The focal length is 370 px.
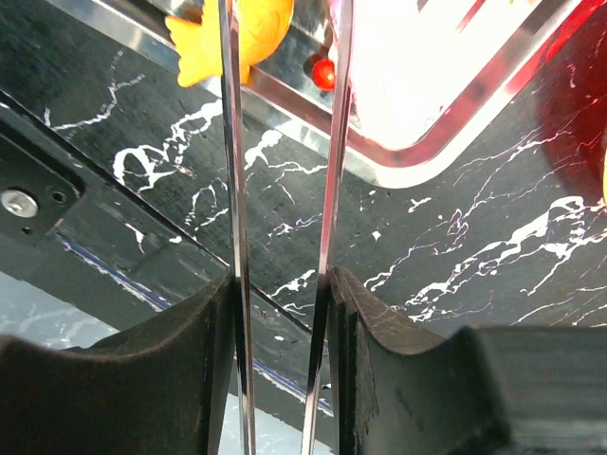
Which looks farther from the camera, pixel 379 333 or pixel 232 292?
pixel 232 292

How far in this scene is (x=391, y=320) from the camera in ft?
0.293

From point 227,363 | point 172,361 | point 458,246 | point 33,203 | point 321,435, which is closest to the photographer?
point 172,361

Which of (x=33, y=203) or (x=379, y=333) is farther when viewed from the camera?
(x=33, y=203)

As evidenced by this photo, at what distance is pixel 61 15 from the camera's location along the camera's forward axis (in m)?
0.171

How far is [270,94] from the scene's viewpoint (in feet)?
0.615

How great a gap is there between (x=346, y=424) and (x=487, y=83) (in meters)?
0.176

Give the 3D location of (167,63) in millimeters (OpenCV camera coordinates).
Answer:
(-64, -79, 174)

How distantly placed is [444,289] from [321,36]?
202 mm

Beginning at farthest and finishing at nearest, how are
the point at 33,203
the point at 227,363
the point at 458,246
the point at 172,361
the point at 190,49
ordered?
the point at 458,246 > the point at 33,203 > the point at 190,49 > the point at 227,363 > the point at 172,361

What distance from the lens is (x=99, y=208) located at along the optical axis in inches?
9.46

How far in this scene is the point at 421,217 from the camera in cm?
24.4

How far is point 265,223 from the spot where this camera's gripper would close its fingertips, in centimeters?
10.0

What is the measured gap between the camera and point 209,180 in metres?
0.225

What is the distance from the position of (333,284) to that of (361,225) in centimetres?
13.1

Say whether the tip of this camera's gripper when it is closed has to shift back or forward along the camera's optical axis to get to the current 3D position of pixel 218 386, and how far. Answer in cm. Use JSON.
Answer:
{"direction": "back", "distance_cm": 5.1}

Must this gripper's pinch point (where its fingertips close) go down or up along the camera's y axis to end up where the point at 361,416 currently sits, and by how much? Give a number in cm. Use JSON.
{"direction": "down", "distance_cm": 1.9}

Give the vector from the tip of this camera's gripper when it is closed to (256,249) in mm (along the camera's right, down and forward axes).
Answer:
(-25, -4, 110)

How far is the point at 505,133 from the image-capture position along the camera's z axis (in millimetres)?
209

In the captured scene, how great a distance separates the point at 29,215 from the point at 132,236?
0.200ft

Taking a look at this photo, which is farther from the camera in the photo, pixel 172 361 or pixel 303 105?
pixel 303 105

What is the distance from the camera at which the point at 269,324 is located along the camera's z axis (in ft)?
1.027

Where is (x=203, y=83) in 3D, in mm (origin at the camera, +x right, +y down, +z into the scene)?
(-49, -72, 182)

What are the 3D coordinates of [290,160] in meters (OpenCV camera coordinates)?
(-0.008, -0.041, 0.218)

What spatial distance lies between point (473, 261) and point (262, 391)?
23.9 centimetres

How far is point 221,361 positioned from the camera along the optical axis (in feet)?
0.336
